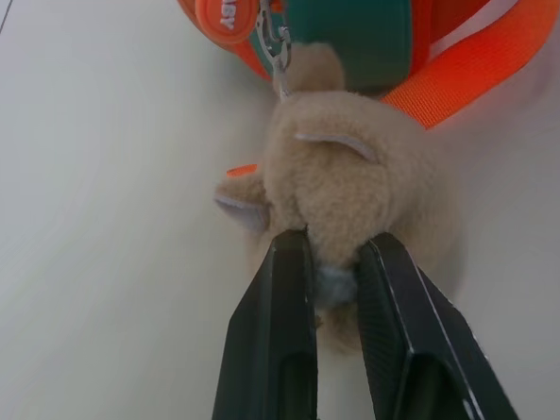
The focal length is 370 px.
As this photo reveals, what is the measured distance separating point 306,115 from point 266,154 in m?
0.013

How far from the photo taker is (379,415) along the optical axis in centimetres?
6.9

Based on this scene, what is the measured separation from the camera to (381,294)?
0.068 metres

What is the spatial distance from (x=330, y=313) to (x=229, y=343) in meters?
0.035

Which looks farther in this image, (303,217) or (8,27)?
(8,27)

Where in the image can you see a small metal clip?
(275,54)

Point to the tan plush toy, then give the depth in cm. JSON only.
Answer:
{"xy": [359, 199], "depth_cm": 8.2}

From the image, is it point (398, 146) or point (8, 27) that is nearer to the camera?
point (398, 146)

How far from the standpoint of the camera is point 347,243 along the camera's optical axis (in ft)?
0.265

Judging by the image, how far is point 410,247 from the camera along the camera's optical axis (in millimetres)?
101

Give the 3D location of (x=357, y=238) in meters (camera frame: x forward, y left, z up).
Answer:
(0.081, -0.017, -0.006)

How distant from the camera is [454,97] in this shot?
147 mm

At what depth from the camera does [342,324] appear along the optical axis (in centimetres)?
9.4

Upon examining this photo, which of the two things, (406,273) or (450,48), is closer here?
(406,273)

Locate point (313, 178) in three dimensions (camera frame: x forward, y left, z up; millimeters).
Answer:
(85, -8, 7)

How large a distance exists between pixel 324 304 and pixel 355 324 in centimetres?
1.2

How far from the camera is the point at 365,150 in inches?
3.34

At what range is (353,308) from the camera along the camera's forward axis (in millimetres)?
89

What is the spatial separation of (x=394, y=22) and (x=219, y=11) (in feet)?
0.192
